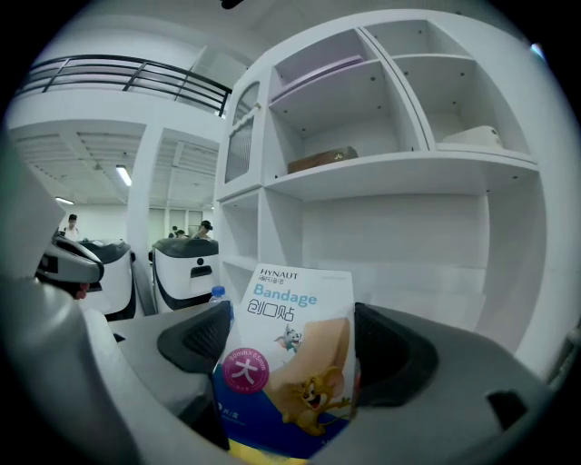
<question>Say the depth of the bandage package. Measure in millimeters. Roughly is fine.</question>
<answer>63 mm.</answer>
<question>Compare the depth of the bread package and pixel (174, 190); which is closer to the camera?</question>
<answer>There isn't a bread package in this view.</answer>
<question>farther from camera: pixel (239, 231) or pixel (347, 236)?</question>
<answer>Pixel (239, 231).</answer>
